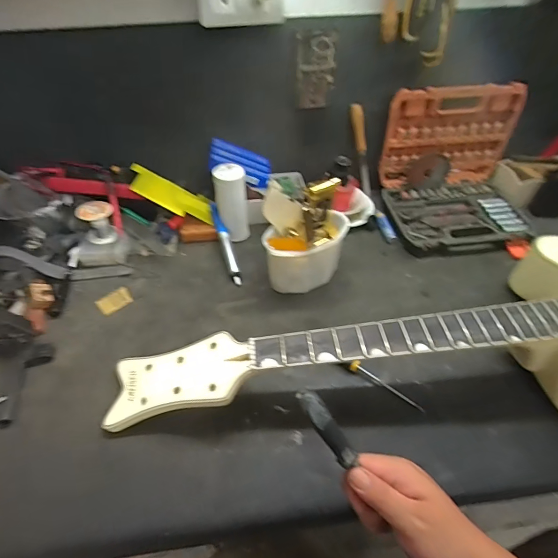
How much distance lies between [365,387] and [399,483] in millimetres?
163

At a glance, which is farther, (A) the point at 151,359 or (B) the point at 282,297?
(B) the point at 282,297

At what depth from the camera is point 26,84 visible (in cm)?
64.4

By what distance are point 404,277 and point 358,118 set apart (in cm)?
30.9

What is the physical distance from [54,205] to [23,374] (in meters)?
0.295

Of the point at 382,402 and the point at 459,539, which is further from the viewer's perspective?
the point at 382,402

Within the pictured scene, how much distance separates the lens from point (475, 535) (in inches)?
12.89

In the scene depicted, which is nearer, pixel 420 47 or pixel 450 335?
pixel 450 335

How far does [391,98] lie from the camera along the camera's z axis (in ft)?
2.171

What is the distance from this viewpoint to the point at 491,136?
0.742 metres

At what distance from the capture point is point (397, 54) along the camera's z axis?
0.610 metres

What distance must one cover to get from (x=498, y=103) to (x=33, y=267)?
90.0cm

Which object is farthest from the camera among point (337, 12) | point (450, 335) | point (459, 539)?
point (337, 12)

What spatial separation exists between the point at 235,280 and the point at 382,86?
1.419 feet

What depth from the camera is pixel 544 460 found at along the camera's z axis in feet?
1.442

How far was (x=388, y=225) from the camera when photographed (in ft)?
2.284

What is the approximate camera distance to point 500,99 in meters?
0.703

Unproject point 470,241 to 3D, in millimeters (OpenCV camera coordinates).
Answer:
(346, -67, 657)

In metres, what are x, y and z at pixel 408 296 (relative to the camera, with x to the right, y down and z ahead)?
(0.216, 0.029, 0.605)

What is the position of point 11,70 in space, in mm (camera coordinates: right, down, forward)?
(-461, -360, 627)

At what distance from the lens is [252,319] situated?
57.4cm

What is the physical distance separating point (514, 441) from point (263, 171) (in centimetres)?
57.1

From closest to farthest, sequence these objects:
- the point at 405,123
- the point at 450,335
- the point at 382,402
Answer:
the point at 450,335
the point at 382,402
the point at 405,123
